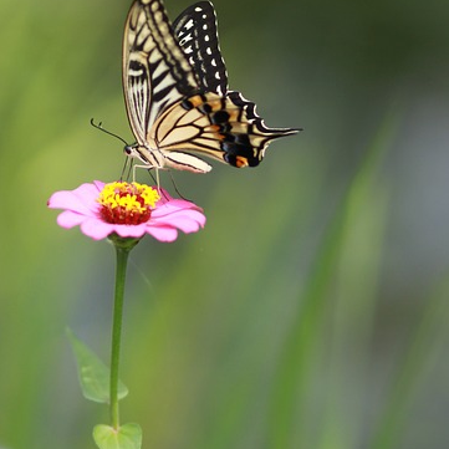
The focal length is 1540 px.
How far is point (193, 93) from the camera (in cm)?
48.0
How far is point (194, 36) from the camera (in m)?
0.506
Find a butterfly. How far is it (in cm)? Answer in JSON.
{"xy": [185, 92], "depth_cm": 48.4}
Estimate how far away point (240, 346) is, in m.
0.666
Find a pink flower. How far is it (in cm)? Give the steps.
Location: (126, 212)
Endpoints: (47, 204), (204, 219)
Apparent span = √((204 − 47)² + (219 − 204)²) = 158 px
True span ≈ 4.5 cm
Distance from the camera = focal length × true span ÷ apparent span = 1540 × 4.5 ÷ 158 = 43.9 cm
